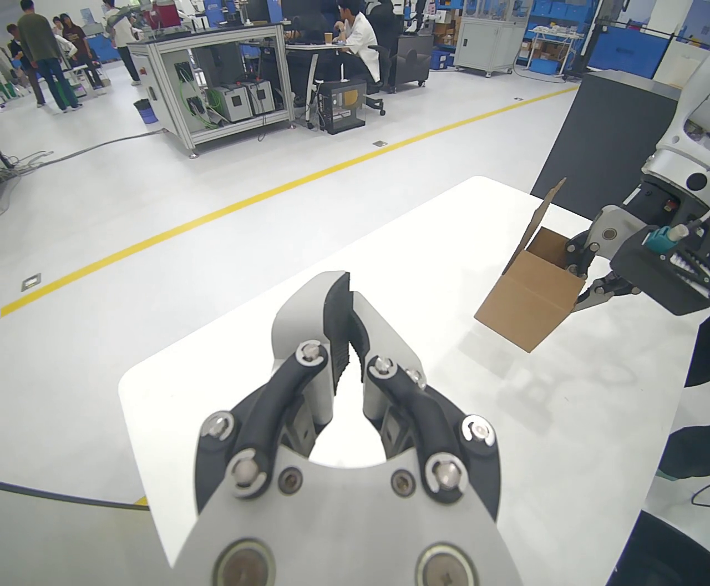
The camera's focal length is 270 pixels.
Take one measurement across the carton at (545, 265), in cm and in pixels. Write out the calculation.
True span ≈ 7.4 cm
Edges: (517, 249), (582, 287)
Span in the image = √((582 − 517)² + (287 − 249)²) = 75 px
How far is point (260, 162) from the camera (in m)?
2.379
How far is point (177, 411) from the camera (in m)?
0.367
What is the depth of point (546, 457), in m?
0.314
